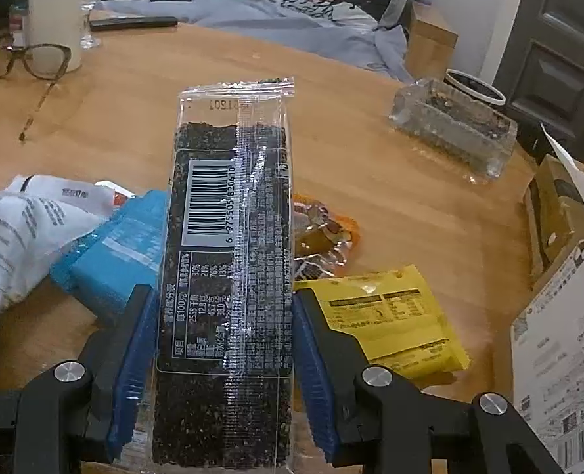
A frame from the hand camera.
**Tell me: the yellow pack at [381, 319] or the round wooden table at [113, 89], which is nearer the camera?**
The yellow pack.

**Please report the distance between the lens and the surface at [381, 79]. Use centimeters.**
Approx. 59.0 cm.

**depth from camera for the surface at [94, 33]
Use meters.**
Approx. 0.501 m.

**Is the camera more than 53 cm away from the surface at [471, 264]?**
No.

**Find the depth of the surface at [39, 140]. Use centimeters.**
Approx. 28.0 cm.

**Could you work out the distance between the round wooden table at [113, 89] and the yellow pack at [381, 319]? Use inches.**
Approx. 13.6 in.

